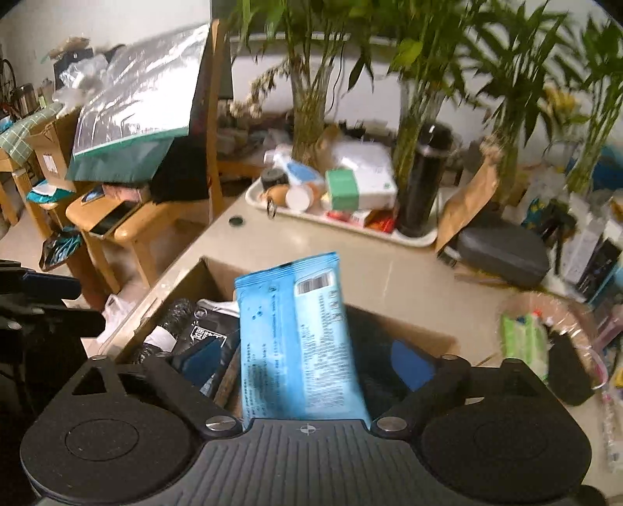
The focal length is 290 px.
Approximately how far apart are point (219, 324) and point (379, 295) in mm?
327

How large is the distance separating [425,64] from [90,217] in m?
0.906

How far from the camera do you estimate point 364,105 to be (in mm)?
1021

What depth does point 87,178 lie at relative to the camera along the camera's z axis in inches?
25.98

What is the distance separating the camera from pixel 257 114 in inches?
17.79

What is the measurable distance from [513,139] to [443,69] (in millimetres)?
233

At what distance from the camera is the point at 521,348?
35.5cm

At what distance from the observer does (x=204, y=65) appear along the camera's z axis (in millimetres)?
617

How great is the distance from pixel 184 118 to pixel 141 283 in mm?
703

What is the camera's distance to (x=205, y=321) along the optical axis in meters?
0.208

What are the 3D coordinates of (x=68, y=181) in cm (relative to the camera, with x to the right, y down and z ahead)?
(-84.0, -31.3, 73.1)

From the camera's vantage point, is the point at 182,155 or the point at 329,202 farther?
the point at 182,155

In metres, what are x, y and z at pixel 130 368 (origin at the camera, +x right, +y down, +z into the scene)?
(-0.054, 0.030, 0.073)

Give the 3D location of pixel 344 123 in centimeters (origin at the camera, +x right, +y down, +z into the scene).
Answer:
(12.5, -50.5, 90.8)

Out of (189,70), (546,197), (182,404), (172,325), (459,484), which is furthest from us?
(189,70)

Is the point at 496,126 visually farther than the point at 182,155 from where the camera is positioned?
No

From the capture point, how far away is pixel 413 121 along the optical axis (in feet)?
1.735

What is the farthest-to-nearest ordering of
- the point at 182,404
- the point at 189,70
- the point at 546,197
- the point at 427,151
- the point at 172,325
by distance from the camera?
the point at 189,70, the point at 546,197, the point at 427,151, the point at 172,325, the point at 182,404

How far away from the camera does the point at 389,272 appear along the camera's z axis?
1.683 feet

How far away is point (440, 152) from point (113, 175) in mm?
791

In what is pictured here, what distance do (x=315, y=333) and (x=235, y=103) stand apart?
439mm

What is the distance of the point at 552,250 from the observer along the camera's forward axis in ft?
1.829

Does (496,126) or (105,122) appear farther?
(105,122)
